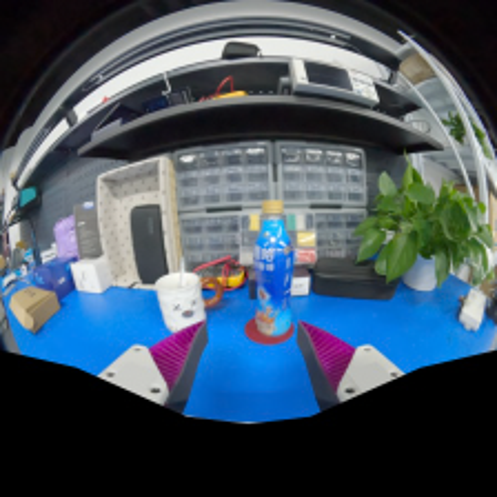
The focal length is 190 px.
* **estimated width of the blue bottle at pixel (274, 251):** 5.2 centimeters
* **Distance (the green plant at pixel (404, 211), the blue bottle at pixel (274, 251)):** 32.7 centimeters
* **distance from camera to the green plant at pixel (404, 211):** 31.9 centimeters
